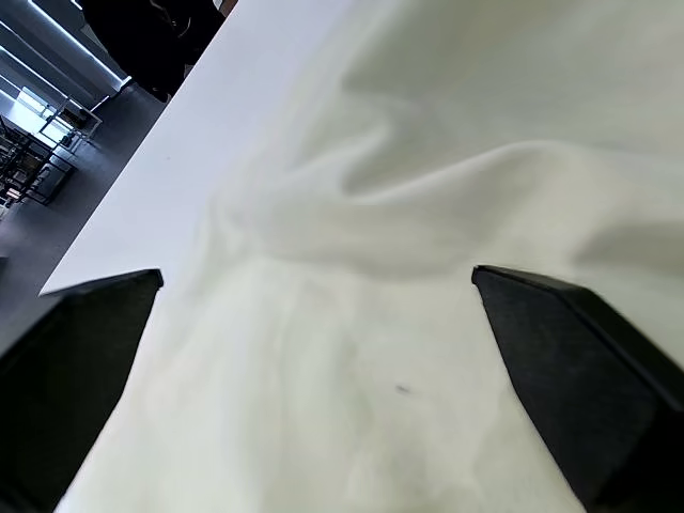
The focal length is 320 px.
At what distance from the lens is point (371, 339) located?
11.8cm

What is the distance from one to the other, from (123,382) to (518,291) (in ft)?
0.329

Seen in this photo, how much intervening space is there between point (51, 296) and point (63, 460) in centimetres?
3.1

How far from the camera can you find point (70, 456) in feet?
0.205

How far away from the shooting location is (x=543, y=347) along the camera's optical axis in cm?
6.9

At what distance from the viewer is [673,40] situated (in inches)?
4.40

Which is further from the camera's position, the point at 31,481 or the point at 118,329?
the point at 118,329

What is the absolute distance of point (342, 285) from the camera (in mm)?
135

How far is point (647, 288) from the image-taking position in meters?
0.081

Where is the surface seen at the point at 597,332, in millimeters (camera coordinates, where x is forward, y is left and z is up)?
(57, -45, -11)

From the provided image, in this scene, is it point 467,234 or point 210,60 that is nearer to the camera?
point 467,234

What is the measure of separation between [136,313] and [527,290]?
3.87 inches

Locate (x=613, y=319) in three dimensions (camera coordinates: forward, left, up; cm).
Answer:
(5.9, -5.0, -0.9)

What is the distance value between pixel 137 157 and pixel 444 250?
20.22 inches

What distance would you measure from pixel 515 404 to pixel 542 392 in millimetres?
13

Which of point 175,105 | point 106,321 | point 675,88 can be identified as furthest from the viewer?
point 175,105

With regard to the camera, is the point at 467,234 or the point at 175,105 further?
the point at 175,105

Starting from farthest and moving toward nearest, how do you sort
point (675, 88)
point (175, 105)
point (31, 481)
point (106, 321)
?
1. point (175, 105)
2. point (675, 88)
3. point (106, 321)
4. point (31, 481)

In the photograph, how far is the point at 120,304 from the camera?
81 millimetres

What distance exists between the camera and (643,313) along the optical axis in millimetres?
79

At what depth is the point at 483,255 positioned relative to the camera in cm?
10.6

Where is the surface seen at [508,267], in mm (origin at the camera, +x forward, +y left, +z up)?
(91, -47, 1)

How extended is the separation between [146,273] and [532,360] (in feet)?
0.345
